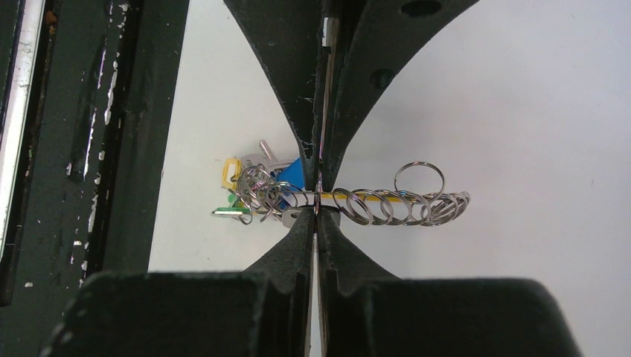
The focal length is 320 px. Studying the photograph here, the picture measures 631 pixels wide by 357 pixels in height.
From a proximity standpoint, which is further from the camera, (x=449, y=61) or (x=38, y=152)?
(x=449, y=61)

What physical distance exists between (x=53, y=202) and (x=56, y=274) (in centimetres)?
5.1

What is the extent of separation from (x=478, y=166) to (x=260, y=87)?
0.251 meters

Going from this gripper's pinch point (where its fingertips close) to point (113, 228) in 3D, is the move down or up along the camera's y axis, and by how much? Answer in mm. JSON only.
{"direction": "down", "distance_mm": 22}

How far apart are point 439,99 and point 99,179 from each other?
0.319 meters

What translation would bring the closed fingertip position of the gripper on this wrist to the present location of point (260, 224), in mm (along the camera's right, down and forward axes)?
(-48, 23, 126)

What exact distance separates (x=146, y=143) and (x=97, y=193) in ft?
0.167

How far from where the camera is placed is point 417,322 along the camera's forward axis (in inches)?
1.22

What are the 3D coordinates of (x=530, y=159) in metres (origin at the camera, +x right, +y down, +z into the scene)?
(0.257, -0.023, 0.385)

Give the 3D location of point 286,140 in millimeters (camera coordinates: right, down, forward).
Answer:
(-28, -33, 282)

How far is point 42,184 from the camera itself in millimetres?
221

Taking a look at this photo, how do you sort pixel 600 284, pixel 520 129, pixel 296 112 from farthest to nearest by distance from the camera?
pixel 600 284
pixel 520 129
pixel 296 112

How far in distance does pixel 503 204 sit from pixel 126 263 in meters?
0.388

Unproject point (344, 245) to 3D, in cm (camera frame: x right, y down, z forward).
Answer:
(0.8, 2.1, 9.9)

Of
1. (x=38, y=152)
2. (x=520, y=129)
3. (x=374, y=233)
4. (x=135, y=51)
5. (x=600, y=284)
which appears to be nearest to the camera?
(x=38, y=152)

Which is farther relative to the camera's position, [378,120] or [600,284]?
[600,284]

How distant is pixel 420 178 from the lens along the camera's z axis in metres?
0.331

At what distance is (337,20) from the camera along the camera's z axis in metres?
0.079

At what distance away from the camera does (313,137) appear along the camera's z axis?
121mm

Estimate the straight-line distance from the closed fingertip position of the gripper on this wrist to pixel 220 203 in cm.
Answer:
13.9

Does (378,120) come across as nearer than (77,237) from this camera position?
No

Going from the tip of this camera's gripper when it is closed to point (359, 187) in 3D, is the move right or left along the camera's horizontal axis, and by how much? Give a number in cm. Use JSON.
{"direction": "right", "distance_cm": 4.1}

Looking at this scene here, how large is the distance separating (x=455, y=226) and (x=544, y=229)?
139mm

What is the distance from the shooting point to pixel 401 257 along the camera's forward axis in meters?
0.324

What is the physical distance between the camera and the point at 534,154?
387 mm

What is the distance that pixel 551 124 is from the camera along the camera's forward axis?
1.302 ft

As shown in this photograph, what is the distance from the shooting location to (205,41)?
0.258 m
